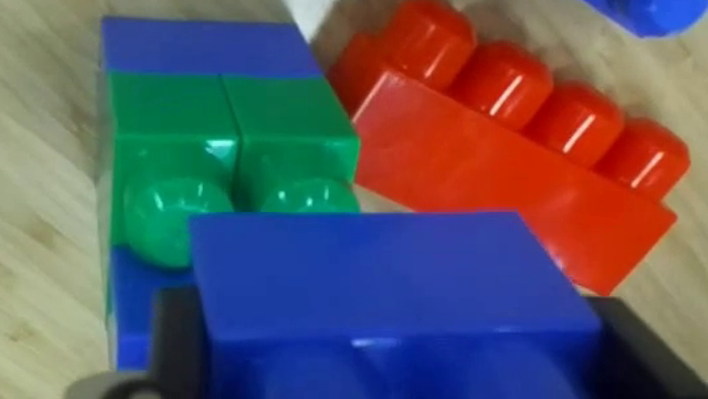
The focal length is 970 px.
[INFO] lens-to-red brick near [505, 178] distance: 0.329 metres
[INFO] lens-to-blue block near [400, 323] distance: 0.154 metres
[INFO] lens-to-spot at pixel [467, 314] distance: 0.158 metres
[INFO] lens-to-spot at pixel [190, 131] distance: 0.240 metres
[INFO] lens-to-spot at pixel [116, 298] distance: 0.233 metres
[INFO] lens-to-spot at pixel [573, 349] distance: 0.158 metres
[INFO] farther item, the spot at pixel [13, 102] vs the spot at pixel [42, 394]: the spot at pixel [42, 394]
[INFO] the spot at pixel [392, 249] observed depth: 0.172 metres
